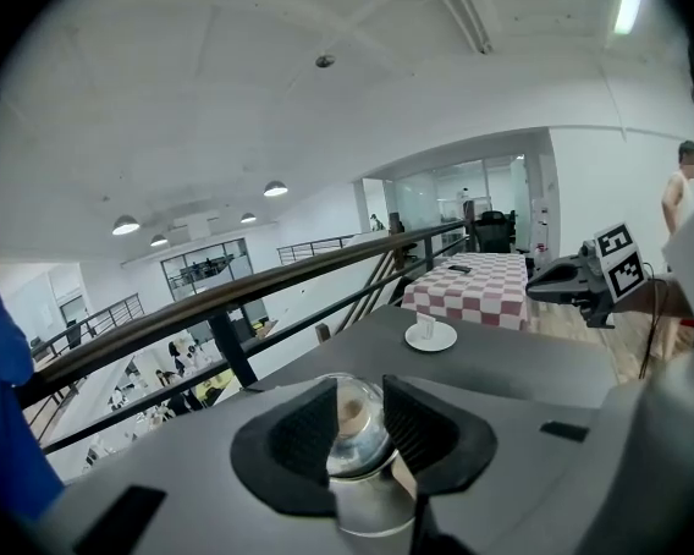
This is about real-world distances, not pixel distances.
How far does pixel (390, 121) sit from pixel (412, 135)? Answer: Roughly 0.48 m in a straight line.
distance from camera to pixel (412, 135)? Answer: About 2.45 m from the camera.
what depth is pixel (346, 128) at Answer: Estimated at 3.09 m.
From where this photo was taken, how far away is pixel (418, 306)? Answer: I'd say 1.00 m.
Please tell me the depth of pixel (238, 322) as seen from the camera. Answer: Around 6.87 m.
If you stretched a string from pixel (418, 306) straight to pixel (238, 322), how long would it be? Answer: The distance is about 7.78 m.
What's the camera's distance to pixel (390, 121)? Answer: Pixel (390, 121) sits about 2.54 m away.
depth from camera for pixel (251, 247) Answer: I'd estimate 6.30 m.
